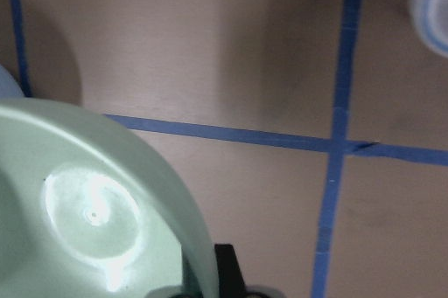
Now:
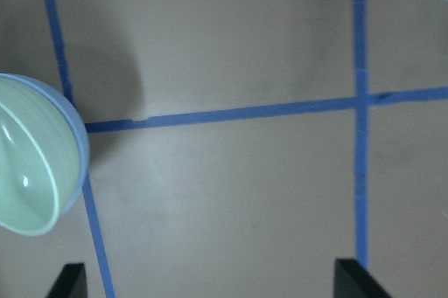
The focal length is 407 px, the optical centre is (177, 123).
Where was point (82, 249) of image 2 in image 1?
hidden
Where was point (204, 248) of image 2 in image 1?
hidden
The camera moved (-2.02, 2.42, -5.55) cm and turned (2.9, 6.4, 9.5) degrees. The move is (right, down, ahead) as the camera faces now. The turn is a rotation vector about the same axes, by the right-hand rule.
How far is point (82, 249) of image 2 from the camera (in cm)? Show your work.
In image 1: hidden, so can't triangulate
Depth by eye ≈ 41.3 cm
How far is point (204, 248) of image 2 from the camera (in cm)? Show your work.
In image 1: hidden, so can't triangulate
Depth by eye ≈ 38.9 cm
